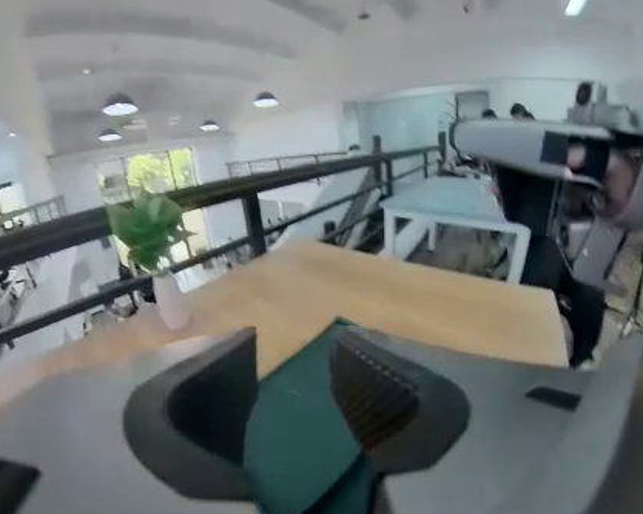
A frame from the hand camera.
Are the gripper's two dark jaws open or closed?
Open, with a gap between
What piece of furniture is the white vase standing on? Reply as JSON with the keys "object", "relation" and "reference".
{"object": "white vase", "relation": "on", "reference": "wooden table"}
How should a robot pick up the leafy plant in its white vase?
Grip the vase gently around its body and keep it upright, without crushing the leaves.
Is the spot at pixel (x=377, y=77) farther from the camera than the spot at pixel (x=387, y=207)?
Yep.
How far into the scene is the potted plant at pixel (x=150, y=233), counting from the camera? Use m.
0.29
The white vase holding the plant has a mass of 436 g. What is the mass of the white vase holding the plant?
The white vase has a mass of 436 g.
Say which is more distant from the camera: the spot at pixel (x=444, y=309) or the spot at pixel (x=429, y=190).
spot at pixel (x=429, y=190)
